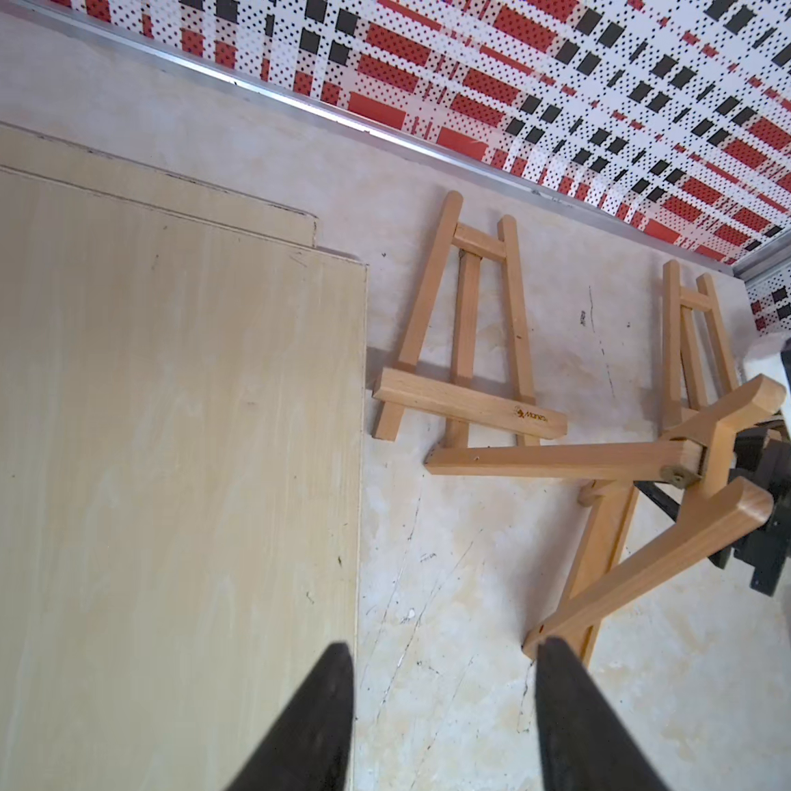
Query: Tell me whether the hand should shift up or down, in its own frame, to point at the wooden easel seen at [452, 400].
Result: Down
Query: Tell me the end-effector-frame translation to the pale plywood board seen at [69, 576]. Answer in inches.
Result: 9.2 in to the left, 5.2 in down, 5.9 in forward
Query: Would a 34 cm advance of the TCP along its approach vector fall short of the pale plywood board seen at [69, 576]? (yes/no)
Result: No
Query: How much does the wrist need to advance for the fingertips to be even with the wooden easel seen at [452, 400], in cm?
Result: Roughly 30.5 cm
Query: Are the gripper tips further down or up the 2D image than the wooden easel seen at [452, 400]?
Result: Down
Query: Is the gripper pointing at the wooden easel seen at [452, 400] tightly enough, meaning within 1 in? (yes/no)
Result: No
